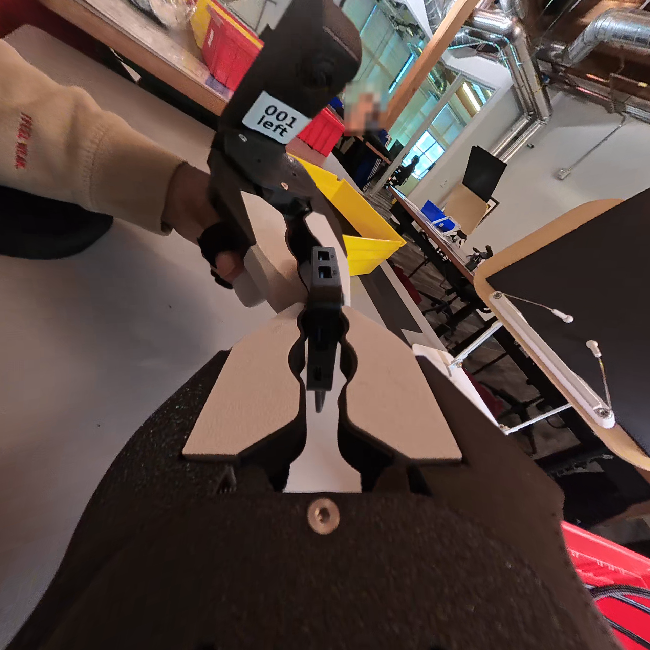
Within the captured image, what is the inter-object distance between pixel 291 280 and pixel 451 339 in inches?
124.96

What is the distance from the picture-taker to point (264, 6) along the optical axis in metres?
4.870

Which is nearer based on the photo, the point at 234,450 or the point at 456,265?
the point at 234,450

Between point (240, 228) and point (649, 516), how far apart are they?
4537 millimetres

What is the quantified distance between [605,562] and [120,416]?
0.446 m

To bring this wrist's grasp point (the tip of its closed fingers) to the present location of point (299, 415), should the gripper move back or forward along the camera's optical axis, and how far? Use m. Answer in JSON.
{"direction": "back", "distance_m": 0.072}

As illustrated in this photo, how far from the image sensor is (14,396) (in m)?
0.154

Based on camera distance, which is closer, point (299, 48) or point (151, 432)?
point (151, 432)

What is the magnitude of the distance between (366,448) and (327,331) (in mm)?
57

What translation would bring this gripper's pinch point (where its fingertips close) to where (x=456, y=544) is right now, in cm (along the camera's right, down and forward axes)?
(2.3, 4.5, -9.8)

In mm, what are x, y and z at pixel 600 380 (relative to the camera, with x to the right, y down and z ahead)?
(341, 68, 338)

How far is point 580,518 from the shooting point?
1.500 metres

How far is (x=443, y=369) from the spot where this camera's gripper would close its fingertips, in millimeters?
454

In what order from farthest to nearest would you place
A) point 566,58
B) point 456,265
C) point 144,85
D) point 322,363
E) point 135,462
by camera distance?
1. point 566,58
2. point 456,265
3. point 144,85
4. point 322,363
5. point 135,462

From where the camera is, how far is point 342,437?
7.4 centimetres

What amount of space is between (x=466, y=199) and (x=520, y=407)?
173.9 cm

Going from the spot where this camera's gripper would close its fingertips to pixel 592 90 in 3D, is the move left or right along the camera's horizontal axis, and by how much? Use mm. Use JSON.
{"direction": "right", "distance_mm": 3238}

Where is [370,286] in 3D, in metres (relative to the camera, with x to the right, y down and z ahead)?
(0.099, -0.083, 0.587)

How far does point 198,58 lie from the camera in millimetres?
719

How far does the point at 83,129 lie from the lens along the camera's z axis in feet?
0.633

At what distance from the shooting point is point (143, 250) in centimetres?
27.7

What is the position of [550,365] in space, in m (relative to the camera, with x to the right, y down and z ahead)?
(0.298, 0.054, 0.360)

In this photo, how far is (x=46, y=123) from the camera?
0.186 metres

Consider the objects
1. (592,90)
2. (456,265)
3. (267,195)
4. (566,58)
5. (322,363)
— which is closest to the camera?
(322,363)

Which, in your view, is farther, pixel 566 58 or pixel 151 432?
pixel 566 58

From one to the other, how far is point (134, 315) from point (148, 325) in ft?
0.045

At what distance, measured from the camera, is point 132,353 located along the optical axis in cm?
20.7
